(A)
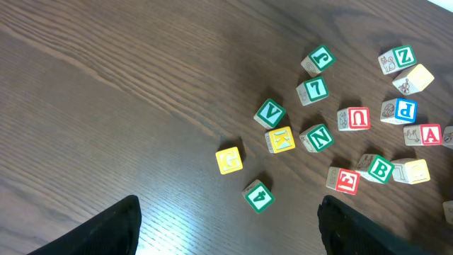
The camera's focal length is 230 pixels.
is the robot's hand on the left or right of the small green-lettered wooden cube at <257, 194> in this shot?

left

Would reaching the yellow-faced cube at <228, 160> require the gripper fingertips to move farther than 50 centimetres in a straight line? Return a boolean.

false

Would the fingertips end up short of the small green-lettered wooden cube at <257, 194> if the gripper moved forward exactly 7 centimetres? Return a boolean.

true

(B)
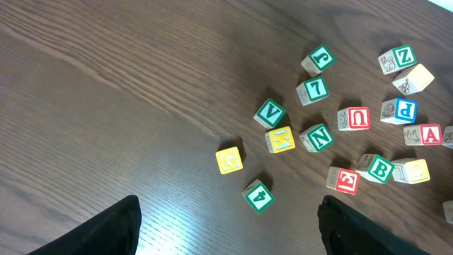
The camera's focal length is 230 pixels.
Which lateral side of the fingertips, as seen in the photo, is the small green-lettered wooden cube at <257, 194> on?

right

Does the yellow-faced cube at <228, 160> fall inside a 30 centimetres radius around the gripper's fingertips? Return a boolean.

true

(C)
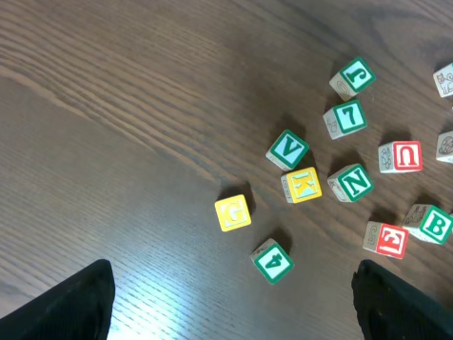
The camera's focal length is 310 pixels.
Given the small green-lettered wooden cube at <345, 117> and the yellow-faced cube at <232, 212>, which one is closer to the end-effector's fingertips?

the yellow-faced cube

